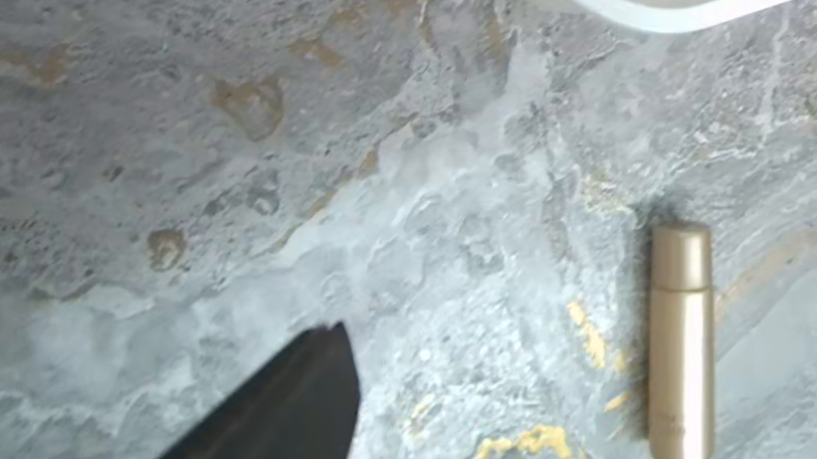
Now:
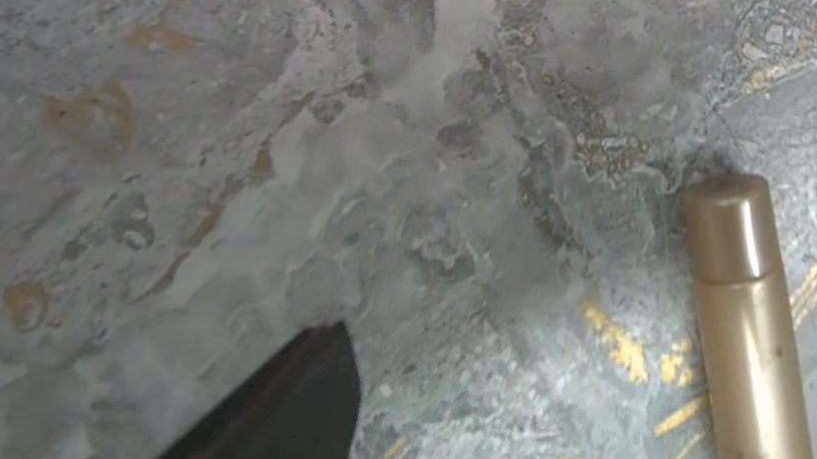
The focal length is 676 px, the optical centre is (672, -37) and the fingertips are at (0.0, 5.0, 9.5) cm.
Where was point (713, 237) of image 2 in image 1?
[673, 258]
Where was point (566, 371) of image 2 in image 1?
[552, 354]
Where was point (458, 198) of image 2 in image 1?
[501, 210]
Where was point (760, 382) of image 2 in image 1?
[690, 365]
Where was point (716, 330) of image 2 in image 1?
[665, 326]
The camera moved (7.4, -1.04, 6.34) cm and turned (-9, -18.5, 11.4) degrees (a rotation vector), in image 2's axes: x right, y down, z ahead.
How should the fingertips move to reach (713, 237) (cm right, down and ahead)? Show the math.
Same point in image 1: (673, 258)
Lens distortion: small
Corrected for the turn = (673, 258) rotated by (9, 18.5, -11.4) degrees = (942, 126)
Disparity in x = 942 - 713 = 229 px
Pixels from centre = 942 - 672 = 270 px
Depth = (focal length × move right - pixels from centre × move ahead) / disparity = (676 × 7.4 - 270 × 6.34) / 229 = (5002.4 - 1711.8) / 229 = 3290.6 / 229 = 14.4 cm
Right of the camera ≈ 0.9 cm
Down from the camera ≈ 5.5 cm
From the fingertips = (right, down, depth) - fingertips = (0.9, 5.5, 14.4) - (0.0, 5.0, 9.5) = (0.9, 0.5, 4.9) cm
Between the fingers? no
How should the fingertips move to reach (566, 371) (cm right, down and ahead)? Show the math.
Same point in image 1: (552, 354)
Lens distortion: small
Corrected for the turn = (552, 354) rotated by (9, 18.5, -11.4) degrees = (837, 220)
Disparity in x = 837 - 566 = 271 px
Pixels from centre = 837 - 672 = 165 px
Depth = (focal length × move right - pixels from centre × move ahead) / disparity = (676 × 7.4 - 165 × 6.34) / 271 = (5002.4 - 1046.1) / 271 = 3956.3 / 271 = 14.6 cm
Right of the camera ≈ -2.3 cm
Down from the camera ≈ 8.2 cm
From the fingertips = (right, down, depth) - fingertips = (-2.3, 8.2, 14.6) - (0.0, 5.0, 9.5) = (-2.3, 3.2, 5.1) cm
Between the fingers? no
